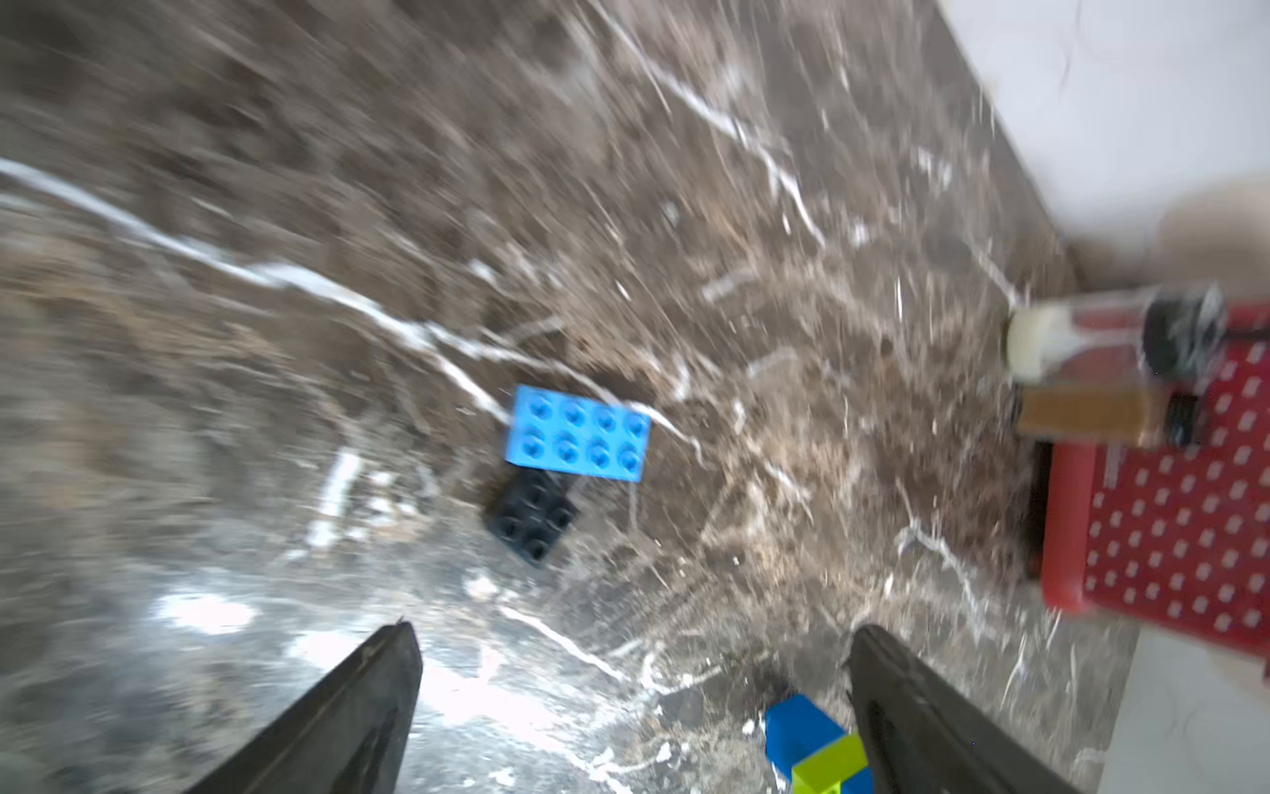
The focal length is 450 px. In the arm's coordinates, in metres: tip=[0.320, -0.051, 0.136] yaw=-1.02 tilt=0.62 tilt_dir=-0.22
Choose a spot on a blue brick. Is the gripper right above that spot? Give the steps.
Blue brick: at (571, 434)
Going straight down, the gripper lands at: (514, 509)
Error right in the image ≈ 0.025 m
Error up in the image ≈ 0.031 m
Image right, in the arm's axes = (cos(yaw), sin(yaw)) = (cos(-1.02), sin(-1.02)) = (0.523, -0.852)
Image up, in the arm's axes = (-sin(yaw), cos(yaw)) = (0.852, 0.523)
Move = error right * image right + error up * image up = 0.025 * (0.523, -0.852) + 0.031 * (0.852, 0.523) = (0.039, -0.005) m
Target = tip + move = (0.320, -0.051) + (0.039, -0.005) = (0.359, -0.056) m
Length of the move = sqrt(0.039^2 + (-0.005)^2) = 0.039 m
Lined up (within 0.02 m)? 0.039 >= 0.02, so no
